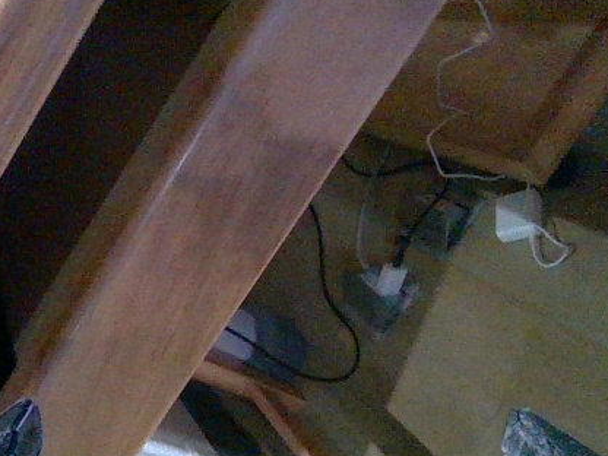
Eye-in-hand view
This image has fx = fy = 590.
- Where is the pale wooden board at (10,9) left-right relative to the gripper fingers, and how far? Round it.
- Left by 5 cm
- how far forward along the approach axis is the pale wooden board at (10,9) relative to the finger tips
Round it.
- 6 cm
